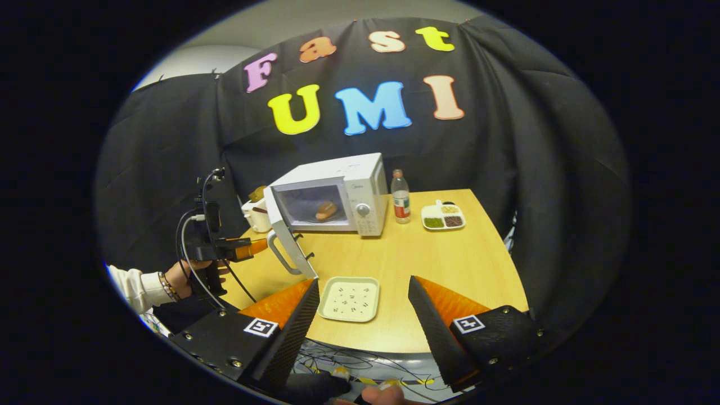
The camera is separated from pixel (289,127) by 85.3cm.
The camera sees pixel (242,147) at a depth of 95.4cm.
A straight line from pixel (242,147) to pixel (289,127) would be 42.0cm long.
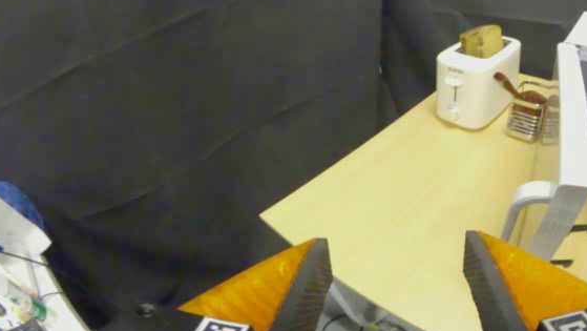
The camera is separated from pixel (517,116) by 58.8cm.
The camera sees pixel (410,57) at a depth of 104.7cm.
A straight line from pixel (511,291) to pixel (548,213) would be 20.7cm long.
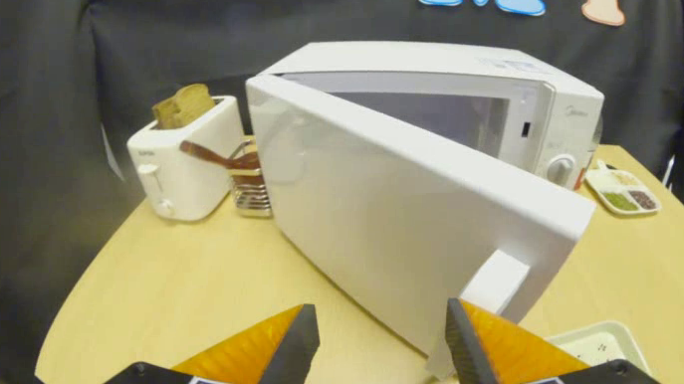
The camera is separated from pixel (301,272) by 43.8cm.
The camera sees pixel (400,160) at a depth of 19.3cm.
A straight line from pixel (266,130) to pixel (301,272) would be 22.6cm long.
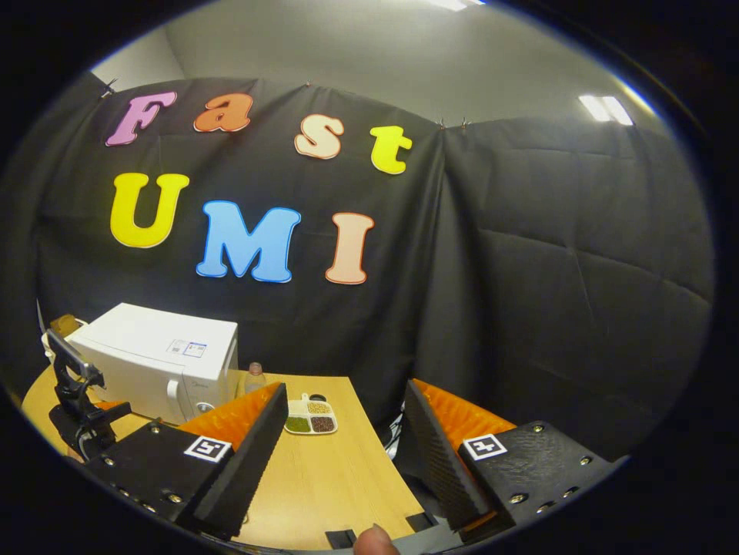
The camera is separated from pixel (519,196) by 66.5cm.
The camera sees pixel (432,239) at a depth of 93.5cm.
A straight line from pixel (196,294) to pixel (395,417) would be 100.9cm long.
